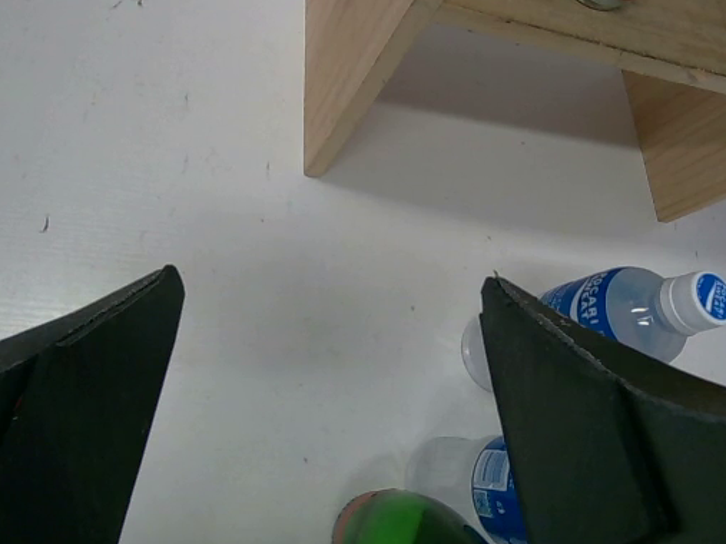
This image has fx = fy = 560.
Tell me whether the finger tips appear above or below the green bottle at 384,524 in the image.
above

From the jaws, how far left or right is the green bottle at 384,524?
0.025 m to the right

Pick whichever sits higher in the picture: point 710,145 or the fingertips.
point 710,145

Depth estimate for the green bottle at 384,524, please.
roughly 0.318 m

